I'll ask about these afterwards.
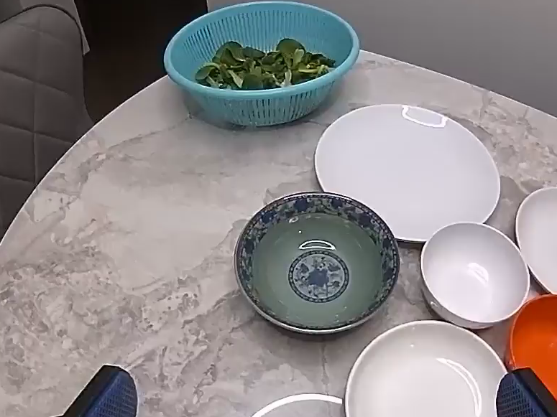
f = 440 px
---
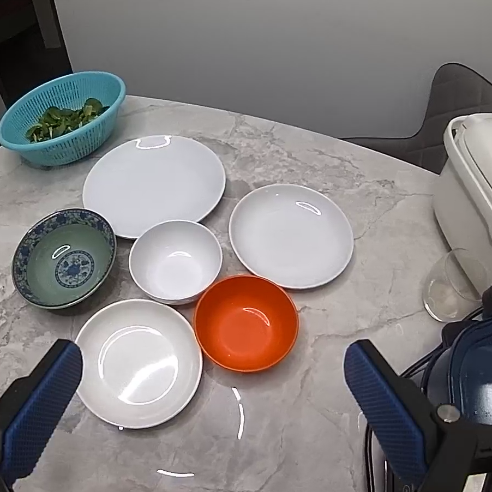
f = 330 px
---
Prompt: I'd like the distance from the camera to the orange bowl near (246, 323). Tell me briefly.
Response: 38.2 cm or so.

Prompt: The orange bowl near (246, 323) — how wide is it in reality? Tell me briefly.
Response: 11.4 cm

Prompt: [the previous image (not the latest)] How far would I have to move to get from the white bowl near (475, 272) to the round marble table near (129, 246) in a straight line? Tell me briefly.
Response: roughly 37.4 cm

